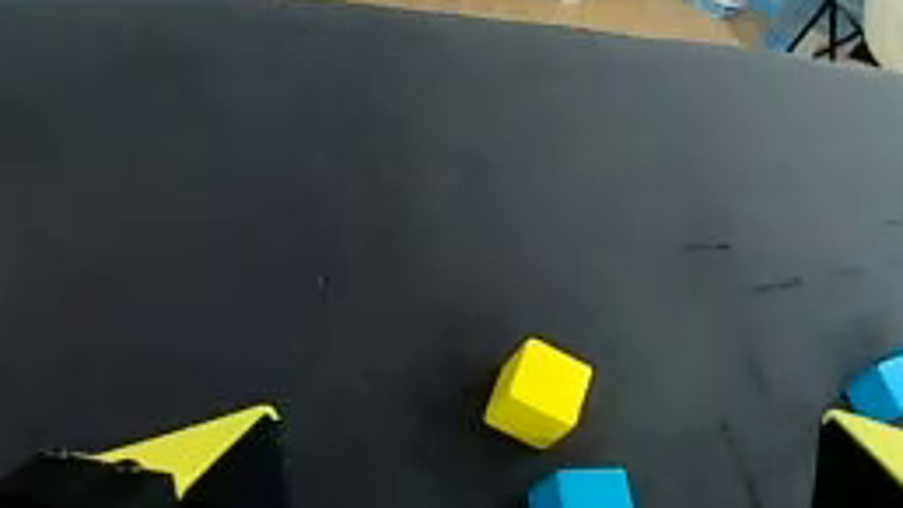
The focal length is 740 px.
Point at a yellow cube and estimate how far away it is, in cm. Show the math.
Position in the image: (533, 408)
Edge pixels: (500, 375), (579, 415)
Size in pixels = √((579 - 500)² + (415 - 375)²) = 89 px
Physical size ≈ 3.5 cm
Depth = focal length × physical size / size in pixels = 740 × 3.5 / 89 = 29.1 cm
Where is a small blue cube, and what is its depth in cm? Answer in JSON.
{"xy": [579, 506], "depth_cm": 25.1}
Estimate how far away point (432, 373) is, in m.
0.296
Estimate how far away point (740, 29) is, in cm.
217.8
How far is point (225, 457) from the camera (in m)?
0.085
